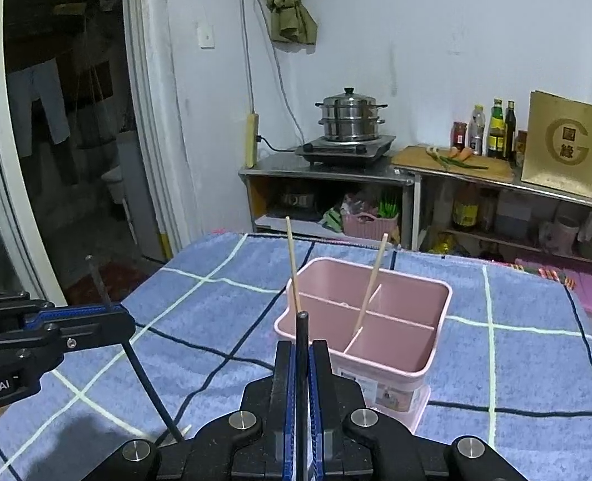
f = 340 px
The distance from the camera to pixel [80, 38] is two hundred eighteen centimetres.
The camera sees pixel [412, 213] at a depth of one hundred twenty centimetres.
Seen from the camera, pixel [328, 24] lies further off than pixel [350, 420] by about one hundred thirty-eight centimetres.
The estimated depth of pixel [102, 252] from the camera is two hundred forty-five centimetres.
